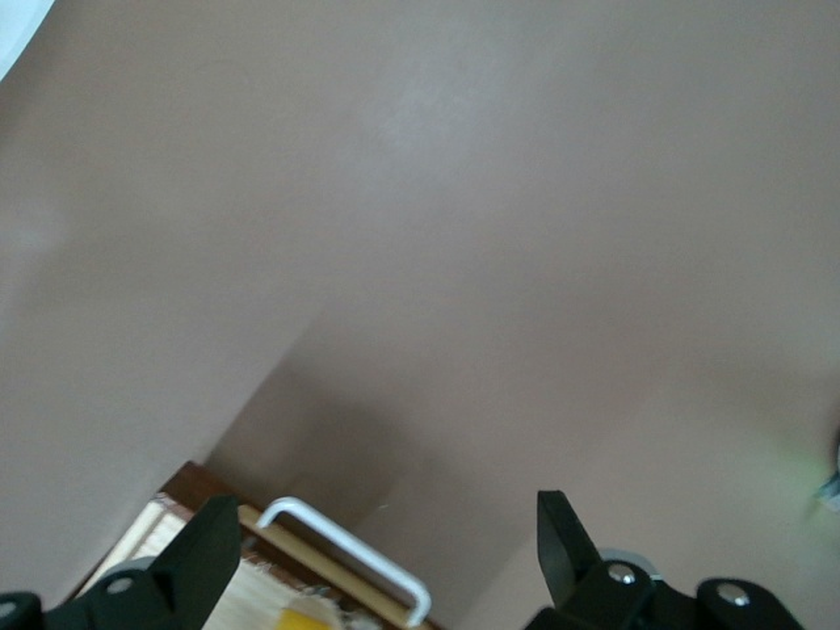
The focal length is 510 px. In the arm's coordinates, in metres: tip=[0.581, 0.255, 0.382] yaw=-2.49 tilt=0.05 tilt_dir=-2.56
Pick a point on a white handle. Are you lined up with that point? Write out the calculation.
White handle: at (302, 511)
Going straight down, the gripper lands at: (392, 329)
Error right in the image: about -0.079 m
Error up in the image: about -0.138 m
Image right, in the arm's axes = (cos(yaw), sin(yaw)) = (cos(-2.49), sin(-2.49)) = (-0.795, -0.606)
Image up, in the arm's axes = (-sin(yaw), cos(yaw)) = (0.606, -0.795)
Move = error right * image right + error up * image up = -0.079 * (-0.795, -0.606) + (-0.138) * (0.606, -0.795) = (-0.021, 0.158) m
Target = tip + move = (0.581, 0.255) + (-0.021, 0.158) = (0.560, 0.413) m
Distance to move = sqrt((-0.021)^2 + 0.158^2) = 0.159 m
Lined up (within 0.02 m)? 0.159 >= 0.02, so no
